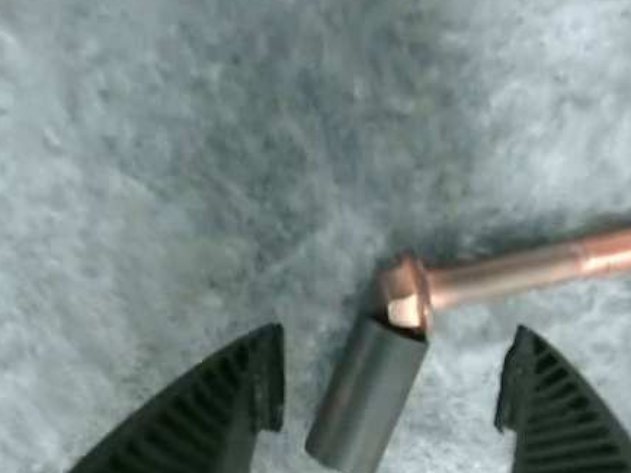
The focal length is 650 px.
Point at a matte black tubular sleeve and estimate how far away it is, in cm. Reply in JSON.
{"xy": [362, 405], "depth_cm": 14.4}
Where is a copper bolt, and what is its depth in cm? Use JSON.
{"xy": [413, 288], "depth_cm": 14.2}
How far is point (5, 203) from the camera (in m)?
0.156
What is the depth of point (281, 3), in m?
0.153
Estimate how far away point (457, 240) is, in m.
0.156
